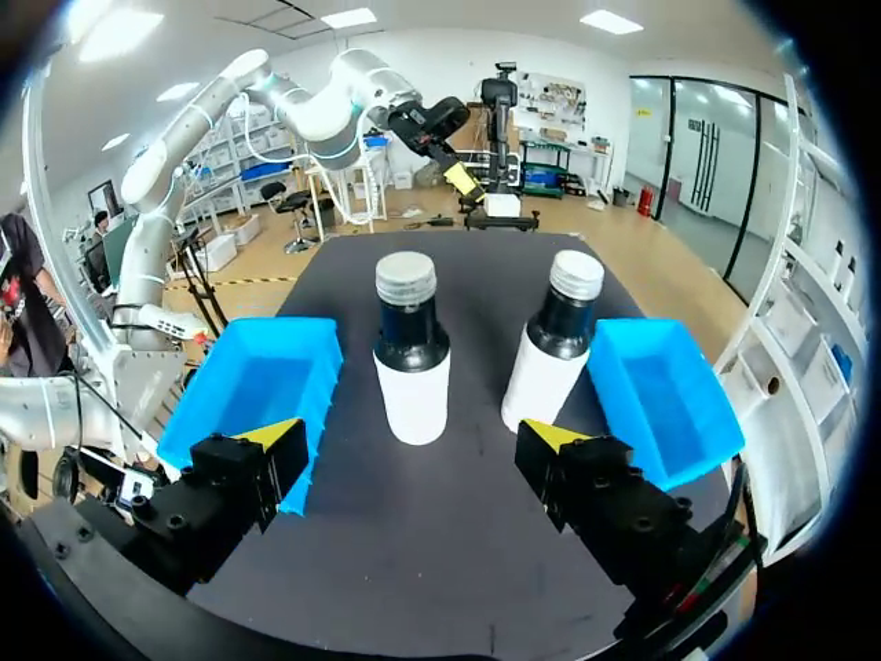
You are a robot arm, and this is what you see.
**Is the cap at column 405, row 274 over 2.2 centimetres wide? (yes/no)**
Yes

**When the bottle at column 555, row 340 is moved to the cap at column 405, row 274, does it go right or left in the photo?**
Left

